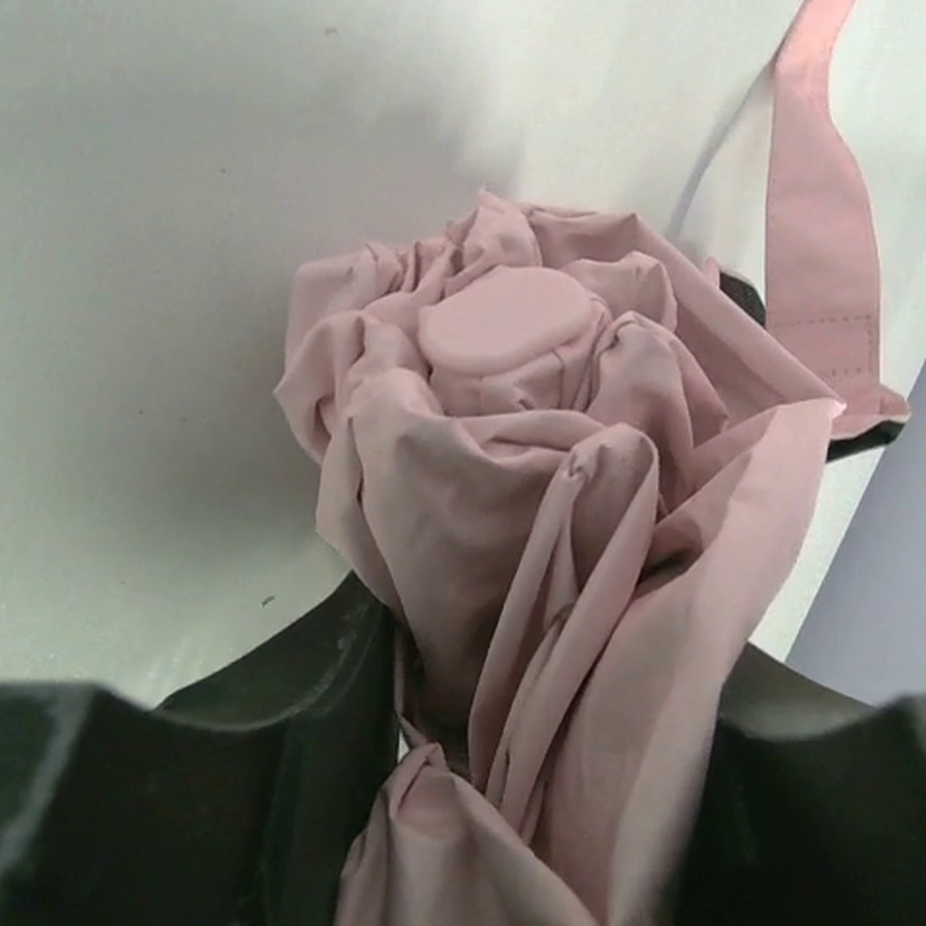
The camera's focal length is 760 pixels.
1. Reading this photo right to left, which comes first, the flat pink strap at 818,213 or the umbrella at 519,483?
The flat pink strap
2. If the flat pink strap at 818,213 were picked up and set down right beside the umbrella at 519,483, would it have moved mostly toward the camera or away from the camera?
Toward the camera
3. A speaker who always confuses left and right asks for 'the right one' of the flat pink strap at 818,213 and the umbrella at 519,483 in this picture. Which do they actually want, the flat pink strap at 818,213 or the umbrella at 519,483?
The umbrella
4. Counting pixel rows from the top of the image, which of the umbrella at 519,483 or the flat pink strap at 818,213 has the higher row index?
The umbrella
